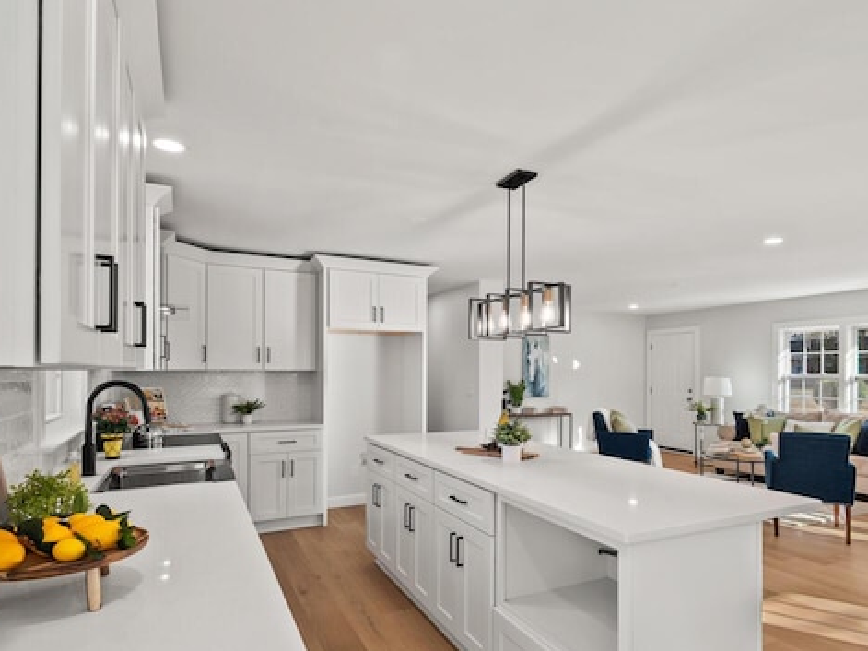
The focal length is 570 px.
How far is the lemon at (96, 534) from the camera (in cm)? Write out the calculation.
Edge pixels: (72, 527), (121, 527)
Real size ~ 9.6 cm
Size in pixels = 121 - 72 = 49 px
Distance = focal length * real size / size in pixels = 570 * 9.6 / 49 = 111.7 cm
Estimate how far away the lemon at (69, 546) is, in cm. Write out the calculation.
Edge pixels: (51, 549), (86, 549)
Real size ~ 6.4 cm
Size in pixels = 86 - 51 = 35 px
Distance = focal length * real size / size in pixels = 570 * 6.4 / 35 = 104.2 cm
